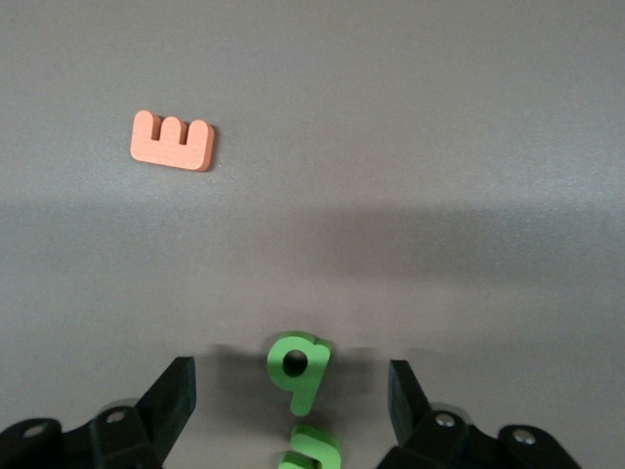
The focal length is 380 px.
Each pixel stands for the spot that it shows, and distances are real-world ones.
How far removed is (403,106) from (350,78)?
2.5 centimetres

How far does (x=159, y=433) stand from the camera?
0.119 metres

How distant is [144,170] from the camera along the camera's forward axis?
0.532 ft

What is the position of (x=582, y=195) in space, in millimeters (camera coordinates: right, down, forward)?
(110, -18, 155)

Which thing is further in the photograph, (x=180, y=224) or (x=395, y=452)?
(x=180, y=224)

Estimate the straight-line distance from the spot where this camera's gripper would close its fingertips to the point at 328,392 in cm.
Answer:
1.7

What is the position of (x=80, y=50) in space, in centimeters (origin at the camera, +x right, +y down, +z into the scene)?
(-10.0, -8.0, 15.9)

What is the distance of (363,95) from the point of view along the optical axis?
0.510 ft

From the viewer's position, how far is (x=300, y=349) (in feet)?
0.516

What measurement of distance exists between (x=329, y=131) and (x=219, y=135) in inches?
1.83

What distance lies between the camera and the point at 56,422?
0.341 feet

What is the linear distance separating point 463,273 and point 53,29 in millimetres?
202

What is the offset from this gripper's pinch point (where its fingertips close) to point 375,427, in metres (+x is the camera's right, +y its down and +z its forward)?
(0.037, 0.021, 0.002)

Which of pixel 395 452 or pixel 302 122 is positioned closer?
pixel 395 452

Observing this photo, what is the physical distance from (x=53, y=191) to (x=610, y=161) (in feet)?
0.775

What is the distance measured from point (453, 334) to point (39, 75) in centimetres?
20.9

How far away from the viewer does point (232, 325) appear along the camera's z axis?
0.166 m

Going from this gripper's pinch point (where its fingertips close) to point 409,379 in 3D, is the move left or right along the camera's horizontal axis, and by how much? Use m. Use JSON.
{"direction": "right", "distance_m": 0.044}

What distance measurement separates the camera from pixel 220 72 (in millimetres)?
158

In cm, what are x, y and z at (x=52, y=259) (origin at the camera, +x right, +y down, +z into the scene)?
(-11.7, 0.9, 16.7)

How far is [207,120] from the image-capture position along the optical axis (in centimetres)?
15.9

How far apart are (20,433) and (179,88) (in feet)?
0.428

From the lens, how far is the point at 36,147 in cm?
16.3

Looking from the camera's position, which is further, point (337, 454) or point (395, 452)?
point (337, 454)

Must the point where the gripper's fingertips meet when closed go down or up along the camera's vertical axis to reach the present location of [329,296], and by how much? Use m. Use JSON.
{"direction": "up", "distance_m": 0.037}
